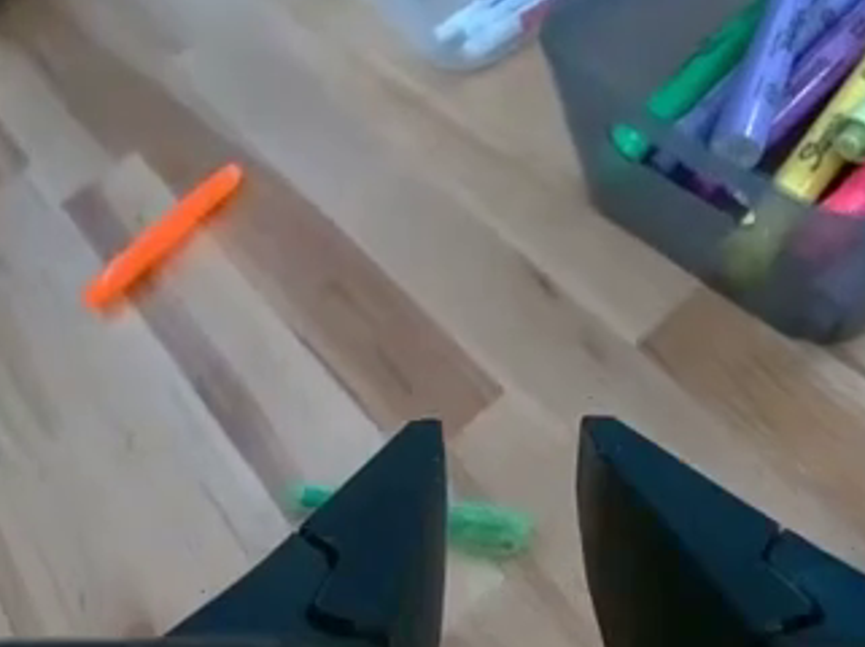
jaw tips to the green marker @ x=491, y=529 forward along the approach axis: 0.144m
